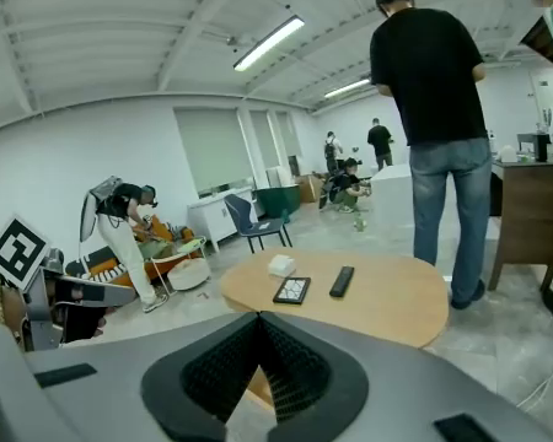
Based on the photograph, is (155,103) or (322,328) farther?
(155,103)

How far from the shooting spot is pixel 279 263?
2.711 ft

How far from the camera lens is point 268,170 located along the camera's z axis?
4457 millimetres

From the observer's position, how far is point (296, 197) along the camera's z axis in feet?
13.19

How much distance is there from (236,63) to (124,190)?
227.6cm

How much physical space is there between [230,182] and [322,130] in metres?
3.88

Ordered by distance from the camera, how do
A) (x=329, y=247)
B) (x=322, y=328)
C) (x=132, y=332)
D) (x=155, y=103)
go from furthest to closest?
(x=155, y=103) → (x=329, y=247) → (x=132, y=332) → (x=322, y=328)

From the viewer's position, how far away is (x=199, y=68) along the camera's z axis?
7.562 feet

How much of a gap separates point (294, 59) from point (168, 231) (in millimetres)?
3486

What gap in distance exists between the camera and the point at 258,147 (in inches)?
161.84

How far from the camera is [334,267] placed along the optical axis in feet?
2.59

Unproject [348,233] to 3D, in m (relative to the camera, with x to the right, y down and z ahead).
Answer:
(0.881, 0.156, 2.212)

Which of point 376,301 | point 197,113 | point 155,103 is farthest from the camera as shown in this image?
point 197,113

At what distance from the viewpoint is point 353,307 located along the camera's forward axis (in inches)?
21.28

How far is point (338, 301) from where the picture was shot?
0.59 metres

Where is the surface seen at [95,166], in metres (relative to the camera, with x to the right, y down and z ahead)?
(-2.360, -0.736, 1.731)

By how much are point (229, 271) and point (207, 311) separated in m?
0.64

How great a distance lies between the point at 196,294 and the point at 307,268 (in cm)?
130.8

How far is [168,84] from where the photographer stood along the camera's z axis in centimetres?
231.6

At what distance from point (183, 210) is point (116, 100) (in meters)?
2.05

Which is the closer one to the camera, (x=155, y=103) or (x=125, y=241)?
(x=125, y=241)

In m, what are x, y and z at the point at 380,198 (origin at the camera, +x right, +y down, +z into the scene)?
(1.224, -0.266, 2.052)

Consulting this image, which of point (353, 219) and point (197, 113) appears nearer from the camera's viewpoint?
point (353, 219)
